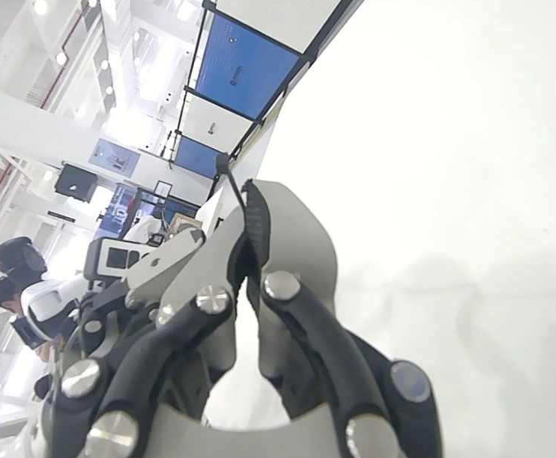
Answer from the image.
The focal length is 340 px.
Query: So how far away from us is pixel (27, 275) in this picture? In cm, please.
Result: 147
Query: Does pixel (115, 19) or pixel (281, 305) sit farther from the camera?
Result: pixel (115, 19)
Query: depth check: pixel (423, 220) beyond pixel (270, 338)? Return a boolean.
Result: true
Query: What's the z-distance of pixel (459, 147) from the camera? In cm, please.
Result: 19
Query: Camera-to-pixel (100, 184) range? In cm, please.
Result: 341
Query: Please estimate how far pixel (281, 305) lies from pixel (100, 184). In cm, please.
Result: 384
